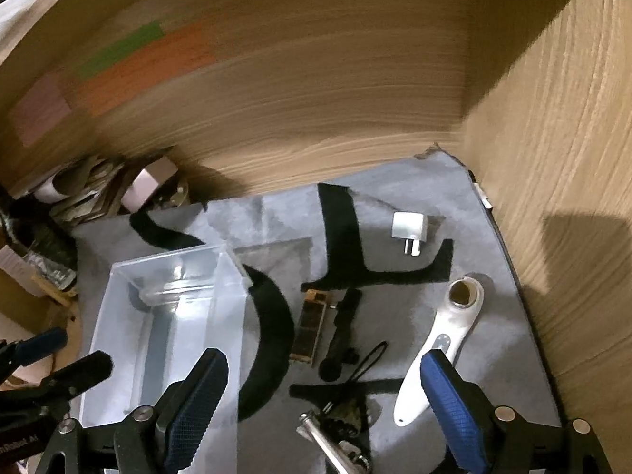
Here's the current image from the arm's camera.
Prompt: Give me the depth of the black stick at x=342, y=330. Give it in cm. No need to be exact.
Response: 28 cm

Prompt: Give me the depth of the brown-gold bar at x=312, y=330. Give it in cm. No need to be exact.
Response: 28 cm

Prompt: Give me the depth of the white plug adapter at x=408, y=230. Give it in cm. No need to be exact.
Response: 30 cm

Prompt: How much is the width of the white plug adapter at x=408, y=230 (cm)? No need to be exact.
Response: 4 cm

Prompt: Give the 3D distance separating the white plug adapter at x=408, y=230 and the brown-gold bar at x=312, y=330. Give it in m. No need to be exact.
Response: 0.15 m

